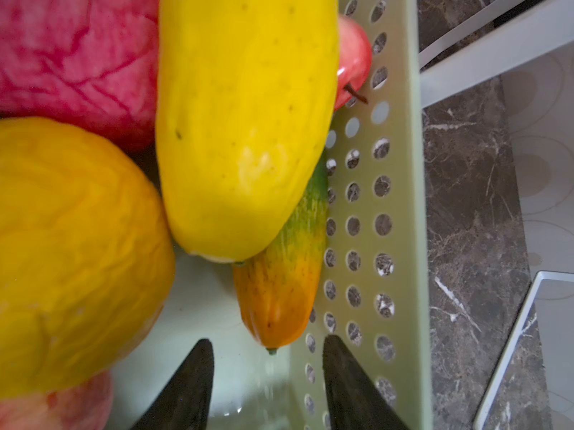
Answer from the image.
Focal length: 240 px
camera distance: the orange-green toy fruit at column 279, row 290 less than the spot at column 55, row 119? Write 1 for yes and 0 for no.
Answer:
0
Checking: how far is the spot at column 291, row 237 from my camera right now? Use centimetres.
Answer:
Around 10.6 cm
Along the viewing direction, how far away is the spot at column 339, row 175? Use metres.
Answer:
Around 0.124 m
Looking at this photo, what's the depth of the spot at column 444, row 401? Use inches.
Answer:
Around 8.7 in
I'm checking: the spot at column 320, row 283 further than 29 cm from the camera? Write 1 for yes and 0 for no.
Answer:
0
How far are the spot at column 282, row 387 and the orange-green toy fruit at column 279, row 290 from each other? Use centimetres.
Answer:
Around 7.9 cm
